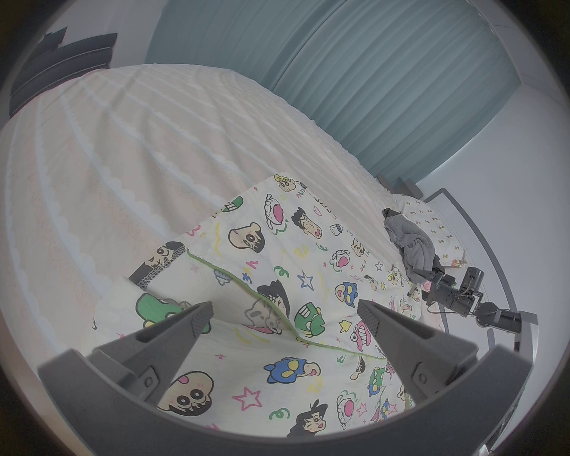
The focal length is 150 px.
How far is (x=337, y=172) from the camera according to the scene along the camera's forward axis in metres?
0.522

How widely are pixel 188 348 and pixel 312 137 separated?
2.427 feet

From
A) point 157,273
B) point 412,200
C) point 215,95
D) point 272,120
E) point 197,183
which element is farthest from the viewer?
point 412,200

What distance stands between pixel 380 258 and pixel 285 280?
1.042ft

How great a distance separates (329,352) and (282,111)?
867 millimetres

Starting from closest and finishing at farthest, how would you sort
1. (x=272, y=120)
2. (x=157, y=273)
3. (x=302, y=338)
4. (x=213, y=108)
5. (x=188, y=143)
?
(x=157, y=273) → (x=302, y=338) → (x=188, y=143) → (x=213, y=108) → (x=272, y=120)

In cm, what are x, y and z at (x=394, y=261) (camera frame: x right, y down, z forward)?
(36.2, 11.0, 43.1)

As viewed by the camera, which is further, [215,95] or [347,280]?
[215,95]

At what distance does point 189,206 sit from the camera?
16.2cm

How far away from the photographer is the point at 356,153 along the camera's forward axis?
4.229 ft

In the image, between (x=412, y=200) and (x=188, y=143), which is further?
(x=412, y=200)

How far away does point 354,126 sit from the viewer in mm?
1128

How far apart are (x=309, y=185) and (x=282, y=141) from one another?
0.178 metres

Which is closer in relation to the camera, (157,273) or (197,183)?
(157,273)

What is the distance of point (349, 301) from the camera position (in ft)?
0.700

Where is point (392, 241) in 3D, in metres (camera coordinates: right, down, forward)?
(0.425, 0.054, 0.525)

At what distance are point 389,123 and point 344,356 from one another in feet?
5.306

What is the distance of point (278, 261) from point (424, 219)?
1.210m

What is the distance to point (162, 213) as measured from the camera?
0.136 metres

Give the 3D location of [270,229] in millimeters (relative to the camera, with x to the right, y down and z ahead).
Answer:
(-18, 2, 206)

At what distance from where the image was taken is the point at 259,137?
347 mm

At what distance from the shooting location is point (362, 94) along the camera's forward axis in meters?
0.919

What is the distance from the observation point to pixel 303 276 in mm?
191
